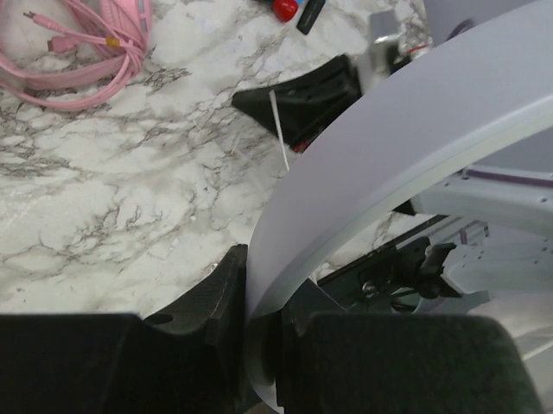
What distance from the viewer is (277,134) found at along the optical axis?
1.288 feet

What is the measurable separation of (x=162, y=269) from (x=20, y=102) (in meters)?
0.266

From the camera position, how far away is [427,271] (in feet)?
1.833

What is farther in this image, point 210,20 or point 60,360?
point 210,20

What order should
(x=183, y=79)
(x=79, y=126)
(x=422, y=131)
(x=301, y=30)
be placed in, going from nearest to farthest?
1. (x=422, y=131)
2. (x=79, y=126)
3. (x=183, y=79)
4. (x=301, y=30)

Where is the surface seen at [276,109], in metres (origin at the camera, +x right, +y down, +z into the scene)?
(-0.003, -0.108, 0.359)

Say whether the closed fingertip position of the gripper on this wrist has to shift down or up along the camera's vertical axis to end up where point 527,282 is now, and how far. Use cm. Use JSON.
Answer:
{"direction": "down", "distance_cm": 6.9}

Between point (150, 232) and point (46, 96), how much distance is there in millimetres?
208

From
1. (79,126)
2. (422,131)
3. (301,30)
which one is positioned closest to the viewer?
(422,131)

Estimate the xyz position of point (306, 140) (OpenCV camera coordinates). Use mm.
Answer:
(30, -80, 380)

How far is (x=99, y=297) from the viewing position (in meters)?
0.433

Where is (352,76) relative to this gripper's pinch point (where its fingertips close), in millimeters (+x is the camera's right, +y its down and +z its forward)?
(81, -157, 197)

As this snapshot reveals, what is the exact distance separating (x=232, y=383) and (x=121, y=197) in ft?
1.358

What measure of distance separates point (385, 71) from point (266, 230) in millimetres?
284

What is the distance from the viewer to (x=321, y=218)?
69 mm

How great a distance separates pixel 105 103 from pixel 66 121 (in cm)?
5.3

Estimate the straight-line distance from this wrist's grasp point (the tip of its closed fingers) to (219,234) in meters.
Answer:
0.370

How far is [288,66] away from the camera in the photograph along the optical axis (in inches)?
22.26

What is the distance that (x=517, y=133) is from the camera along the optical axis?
0.053 metres

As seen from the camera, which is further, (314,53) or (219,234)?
(314,53)

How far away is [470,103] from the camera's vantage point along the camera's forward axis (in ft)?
0.189

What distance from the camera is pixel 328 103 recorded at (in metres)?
0.338

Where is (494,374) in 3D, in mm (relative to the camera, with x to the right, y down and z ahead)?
(19, 15, 30)

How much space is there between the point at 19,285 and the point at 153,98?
285mm

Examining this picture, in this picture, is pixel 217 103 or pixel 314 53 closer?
pixel 217 103

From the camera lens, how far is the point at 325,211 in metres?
0.068

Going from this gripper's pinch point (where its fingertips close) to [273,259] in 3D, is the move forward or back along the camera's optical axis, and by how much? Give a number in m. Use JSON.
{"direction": "back", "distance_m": 0.068}
